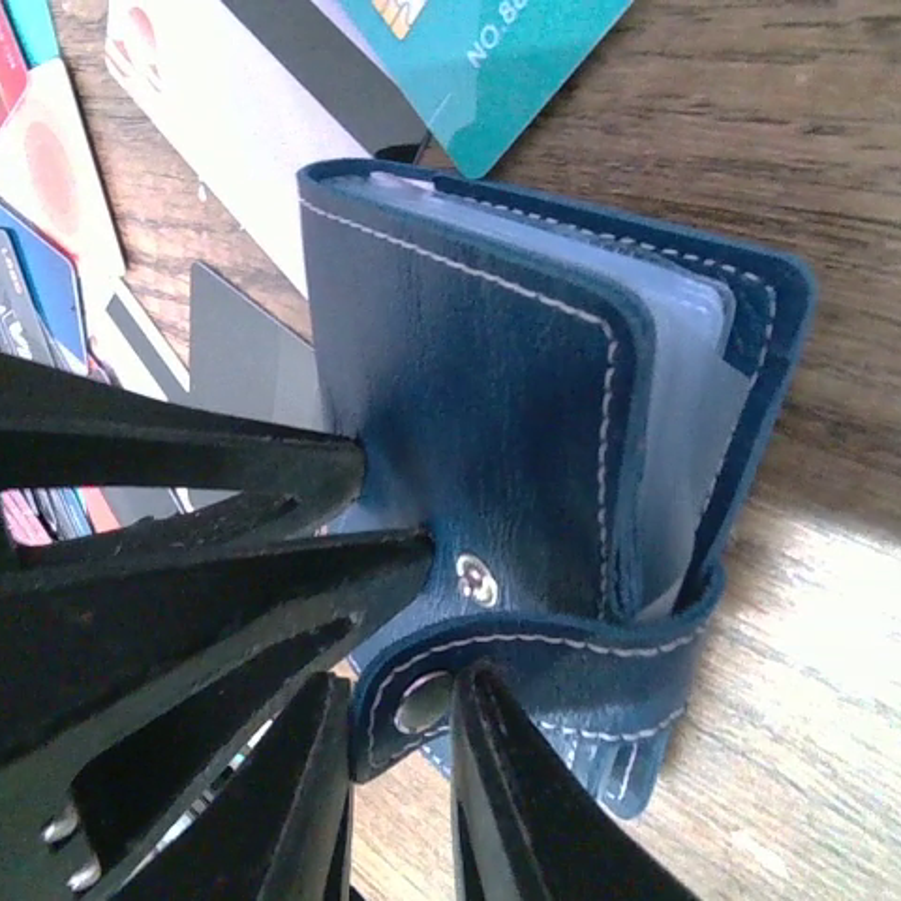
> End effector frame, image vertical: up or down toward the card holder at (x=558, y=374)?
Up
> End effector frame, image vertical: up or down toward the teal rectangular plastic card at (x=479, y=66)?
Up
> Where does the card holder at (x=558, y=374) sit, left or right, with respect to the gripper?
Right
> After a 2.5 cm push forward along its pointing axis, is the end effector still shy of the teal rectangular plastic card at (x=479, y=66)?
Yes
> Determine whether the teal rectangular plastic card at (x=479, y=66) is positioned to the right of the gripper in the frame.
Yes
> Looking down the gripper's axis, how far ahead of the tips is the card holder at (x=558, y=374) in centimetres?
Roughly 0.6 cm
